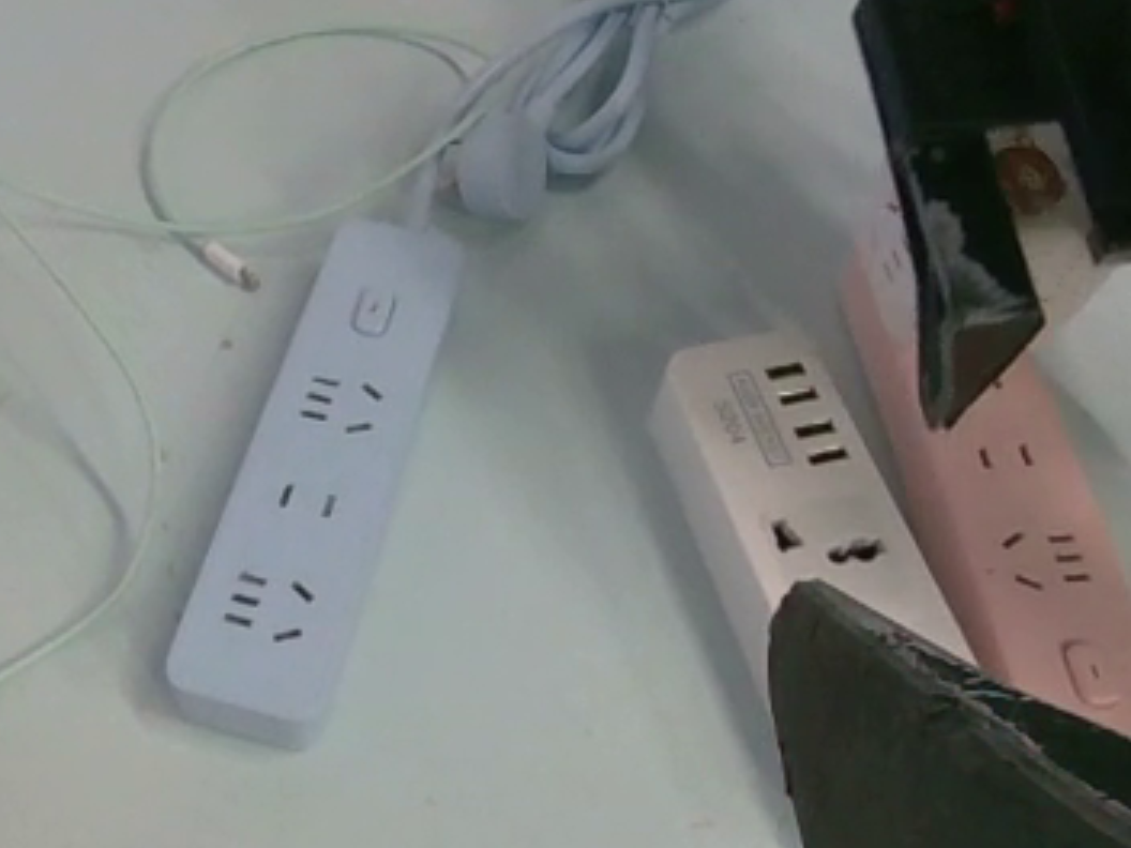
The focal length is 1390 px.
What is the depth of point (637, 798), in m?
0.381
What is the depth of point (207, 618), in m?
0.377
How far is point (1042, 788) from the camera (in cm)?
8.9
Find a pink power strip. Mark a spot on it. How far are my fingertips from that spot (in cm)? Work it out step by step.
Where the fingertips would meet: pixel (361, 625), depth ≈ 14.9 cm
Pink power strip: pixel (1004, 512), depth ≈ 40.0 cm
Ahead = object depth - fingertip depth = 40.0 - 14.9 = 25.1 cm
Right of the fingertips ≈ 18.4 cm
Down from the fingertips ≈ 0.0 cm
Total distance = √(ahead² + right² + down²) = √(25.1² + 18.4² + 0.0²) = 31.1 cm
